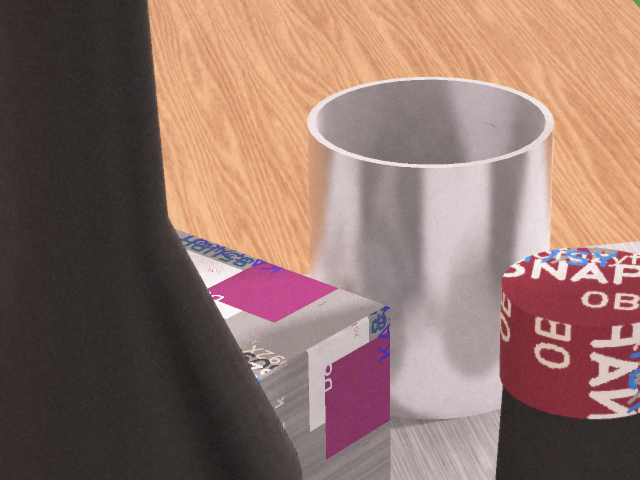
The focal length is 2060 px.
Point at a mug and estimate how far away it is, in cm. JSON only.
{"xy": [431, 223], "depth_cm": 73.1}
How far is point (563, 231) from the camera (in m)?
2.767
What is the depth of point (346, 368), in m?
0.622
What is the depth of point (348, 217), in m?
0.744
